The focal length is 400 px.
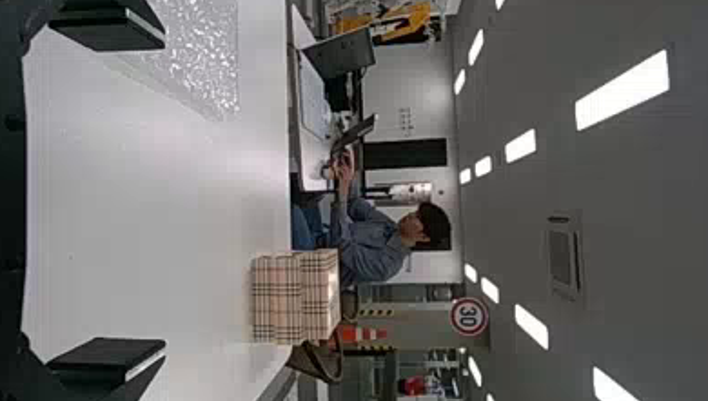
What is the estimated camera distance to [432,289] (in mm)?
10623

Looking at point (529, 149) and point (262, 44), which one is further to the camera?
point (529, 149)

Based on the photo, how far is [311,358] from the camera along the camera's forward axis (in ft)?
4.285

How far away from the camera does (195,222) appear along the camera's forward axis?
367mm

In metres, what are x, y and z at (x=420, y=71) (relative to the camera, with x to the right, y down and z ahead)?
(1.797, -3.507, 10.617)

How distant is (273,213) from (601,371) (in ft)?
12.686

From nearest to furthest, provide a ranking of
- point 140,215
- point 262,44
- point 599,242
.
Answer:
point 140,215 < point 262,44 < point 599,242

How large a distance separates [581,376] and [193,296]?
4518 mm

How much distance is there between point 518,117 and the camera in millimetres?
5432

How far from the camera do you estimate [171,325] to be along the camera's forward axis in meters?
0.325

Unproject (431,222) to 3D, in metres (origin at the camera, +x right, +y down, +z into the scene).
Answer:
(0.389, 0.109, 1.994)

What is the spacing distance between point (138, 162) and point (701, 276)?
9.647 feet

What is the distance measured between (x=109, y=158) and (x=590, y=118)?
3830 millimetres

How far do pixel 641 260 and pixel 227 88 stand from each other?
3.282 meters

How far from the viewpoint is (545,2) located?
4.281 m

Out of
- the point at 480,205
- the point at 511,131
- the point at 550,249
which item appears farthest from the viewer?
the point at 480,205

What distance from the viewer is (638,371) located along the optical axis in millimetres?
2919

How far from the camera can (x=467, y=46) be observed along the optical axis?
847.6 cm

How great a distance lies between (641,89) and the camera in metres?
2.636

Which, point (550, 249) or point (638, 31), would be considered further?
point (550, 249)

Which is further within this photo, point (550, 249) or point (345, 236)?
point (550, 249)

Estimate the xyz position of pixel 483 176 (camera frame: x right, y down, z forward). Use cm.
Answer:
(254.6, -46.6, 771.2)

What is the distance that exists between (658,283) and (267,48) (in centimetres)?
306.3
